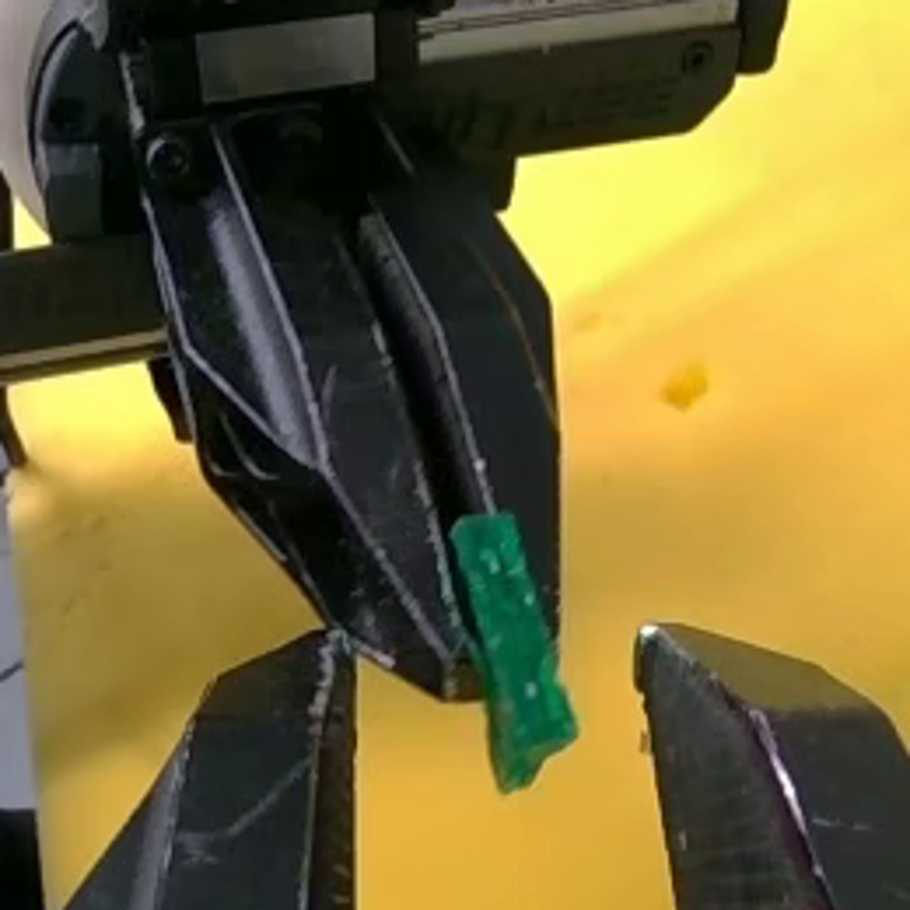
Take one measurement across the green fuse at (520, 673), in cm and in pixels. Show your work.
Physical size: about 2.1 cm
Edge pixels: (490, 514), (540, 772)
Size in pixels = sqrt((540 - 490)^2 + (772 - 514)^2) = 263 px
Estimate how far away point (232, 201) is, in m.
0.141
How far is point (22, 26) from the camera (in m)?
0.178
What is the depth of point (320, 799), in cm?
7.2
